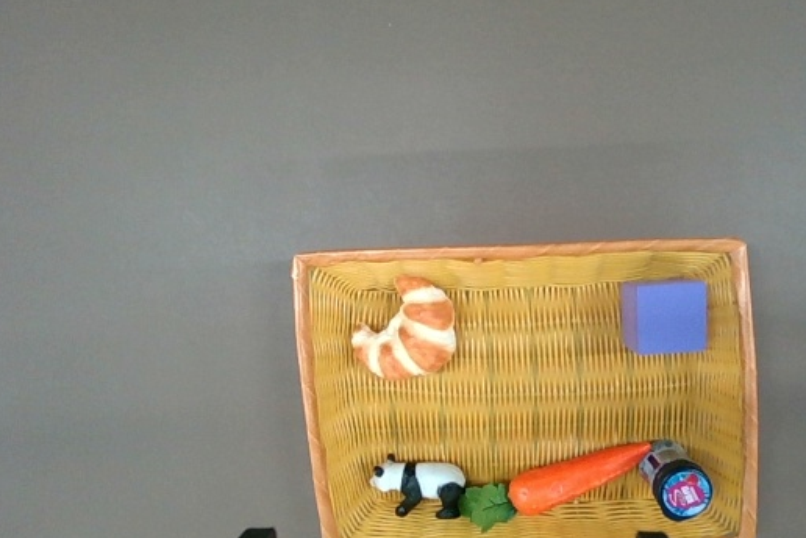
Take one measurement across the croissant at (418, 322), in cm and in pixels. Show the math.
Actual span ~ 9.6 cm
Opposite edges: (377, 374), (443, 293)
Apparent span = sqrt((443 - 377)**2 + (374 - 293)**2) = 104 px
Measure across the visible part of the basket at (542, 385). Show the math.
Actual span ~ 39.5 cm
Opposite edges: (305, 409), (755, 393)
Apparent span = sqrt((755 - 305)**2 + (409 - 393)**2) = 450 px
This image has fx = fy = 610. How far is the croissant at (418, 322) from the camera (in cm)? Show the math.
Distance from the camera = focal length * actual span / apparent span = 610 * 9.6 / 104 = 56.3 cm
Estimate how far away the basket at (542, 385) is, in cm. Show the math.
Distance from the camera = focal length * actual span / apparent span = 610 * 39.5 / 450 = 53.5 cm
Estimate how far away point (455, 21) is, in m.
0.562
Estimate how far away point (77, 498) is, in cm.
61.3
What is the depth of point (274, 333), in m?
0.594
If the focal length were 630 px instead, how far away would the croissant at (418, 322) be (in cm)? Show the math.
Distance from the camera = focal length * actual span / apparent span = 630 * 9.6 / 104 = 58.2 cm
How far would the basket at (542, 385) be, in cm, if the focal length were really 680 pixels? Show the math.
Distance from the camera = focal length * actual span / apparent span = 680 * 39.5 / 450 = 59.7 cm
